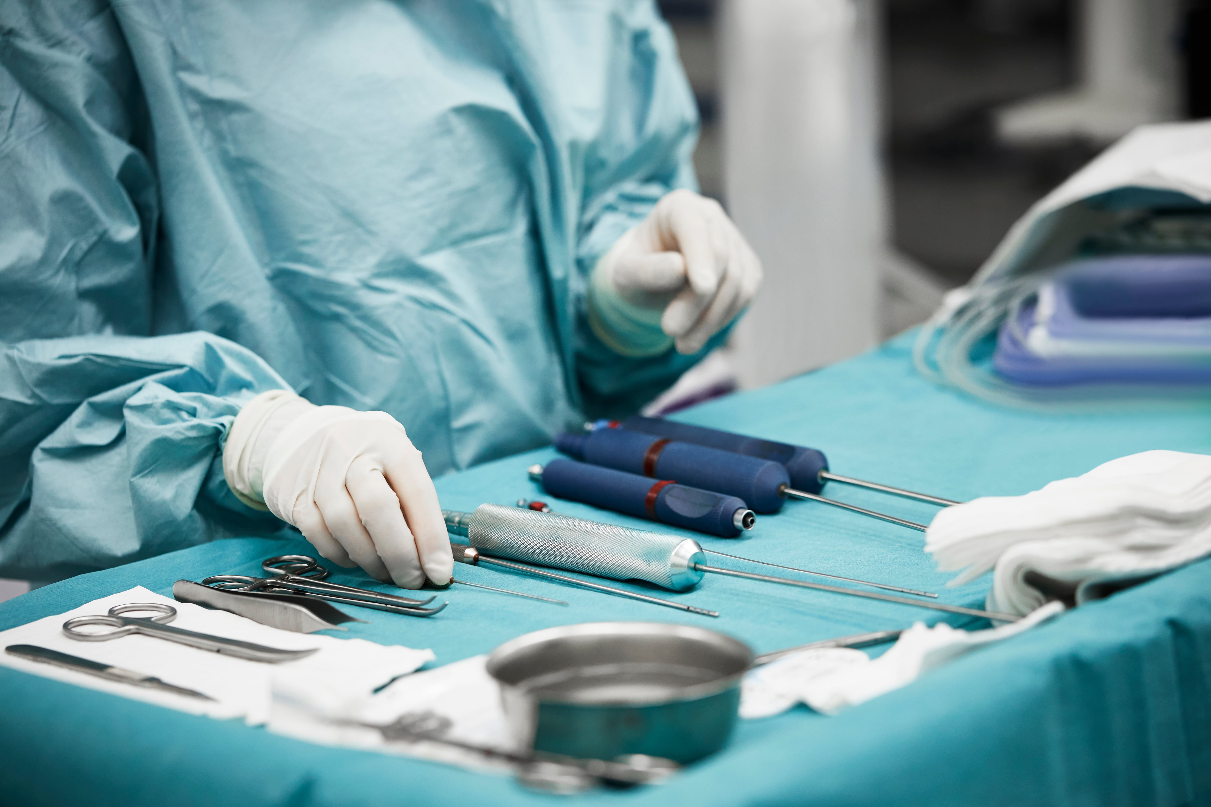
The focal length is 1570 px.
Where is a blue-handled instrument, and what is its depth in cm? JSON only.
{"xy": [700, 468], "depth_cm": 112.4}
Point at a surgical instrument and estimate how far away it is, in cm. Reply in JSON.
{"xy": [626, 553], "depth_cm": 97.6}
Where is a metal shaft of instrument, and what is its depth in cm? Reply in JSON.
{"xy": [859, 593], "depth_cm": 91.4}
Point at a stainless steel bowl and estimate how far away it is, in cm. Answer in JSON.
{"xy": [623, 690], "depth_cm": 76.4}
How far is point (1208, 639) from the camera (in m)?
0.828
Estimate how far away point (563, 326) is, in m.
1.463
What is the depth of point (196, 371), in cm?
112.0
